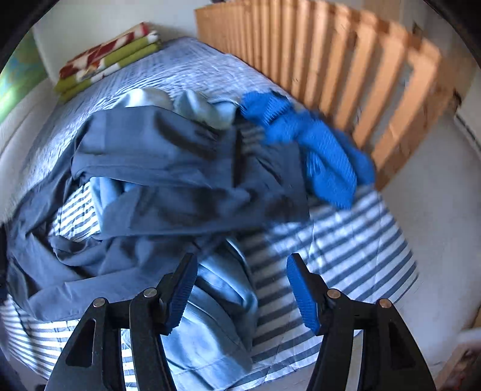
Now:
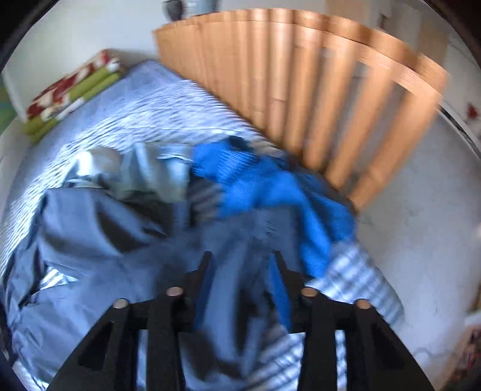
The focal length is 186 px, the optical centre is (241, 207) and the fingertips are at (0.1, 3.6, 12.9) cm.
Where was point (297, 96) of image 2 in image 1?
[332, 70]
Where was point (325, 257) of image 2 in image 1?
[352, 192]
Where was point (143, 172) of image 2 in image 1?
[195, 110]
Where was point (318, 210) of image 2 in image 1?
[347, 154]
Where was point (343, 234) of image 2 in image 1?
[366, 179]
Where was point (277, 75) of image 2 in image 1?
[316, 53]
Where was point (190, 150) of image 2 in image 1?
[238, 98]
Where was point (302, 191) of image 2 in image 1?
[334, 137]
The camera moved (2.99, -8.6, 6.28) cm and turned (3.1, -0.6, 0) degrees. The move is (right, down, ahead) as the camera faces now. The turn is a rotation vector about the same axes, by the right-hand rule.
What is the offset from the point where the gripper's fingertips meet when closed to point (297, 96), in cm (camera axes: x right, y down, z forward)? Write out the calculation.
In image 1: (332, 70)
Lens distortion: too large to triangulate
Depth: about 22.5 cm
Right of the camera: about 8.2 cm
Down from the camera: about -16.2 cm
From the fingertips = (right, down, depth) - fingertips = (8.2, -16.2, 22.5) - (0.1, 3.6, 12.9) = (8.1, -19.8, 9.6) cm
Between the fingers? no
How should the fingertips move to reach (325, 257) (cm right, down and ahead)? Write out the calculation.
In image 1: (352, 192)
Lens distortion: too large to triangulate
Depth: about 20.7 cm
Right of the camera: about 10.5 cm
Down from the camera: about 6.2 cm
From the fingertips = (right, down, depth) - fingertips = (10.5, 6.2, 20.7) - (0.1, 3.6, 12.9) = (10.4, 2.6, 7.8) cm
Between the fingers? no
